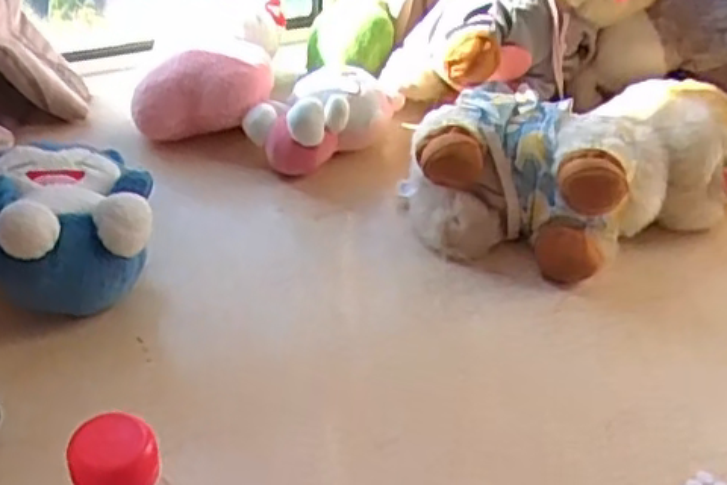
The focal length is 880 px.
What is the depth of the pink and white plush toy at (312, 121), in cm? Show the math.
Endpoints: (272, 169), (398, 93)
True size ≈ 15.6 cm
Size in the image = √((398 - 272)² + (169 - 93)²) = 147 px
Distance = focal length · true size / size in the image = 880 · 15.6 / 147 = 93.4 cm
